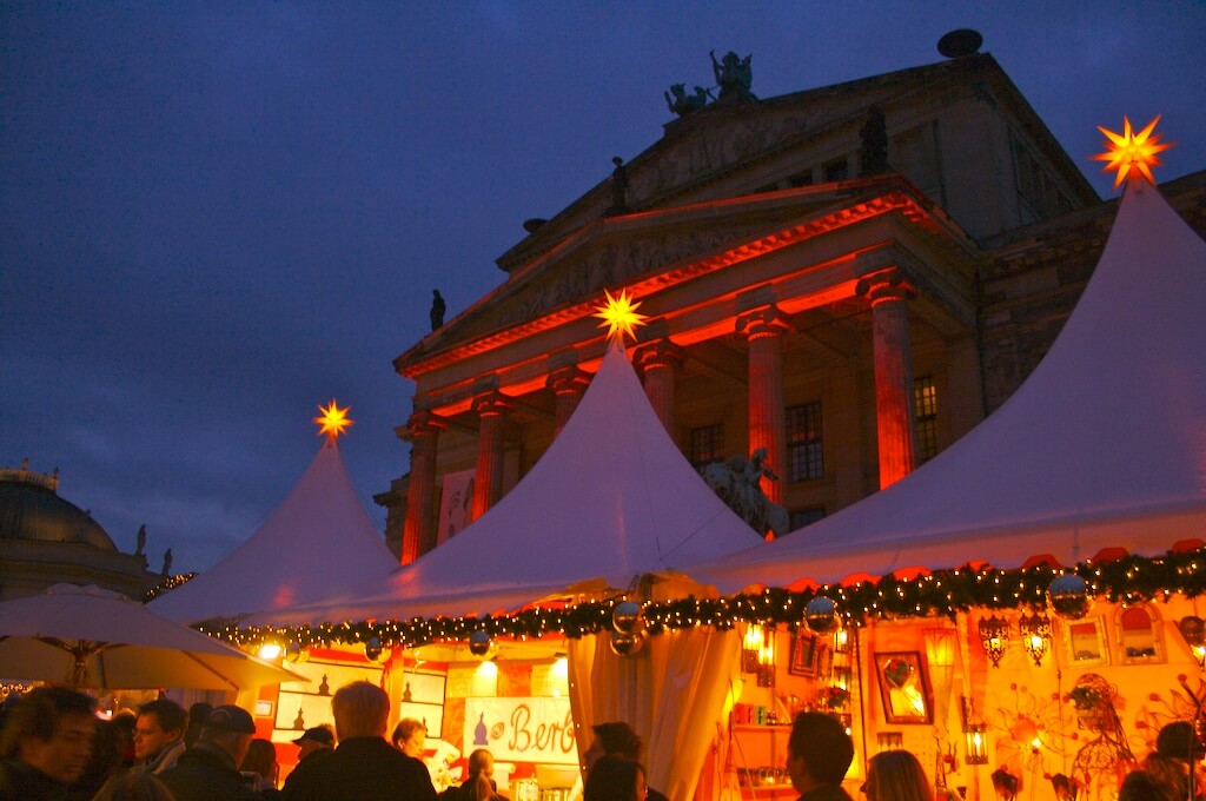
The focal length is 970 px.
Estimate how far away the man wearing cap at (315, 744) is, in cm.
727.7
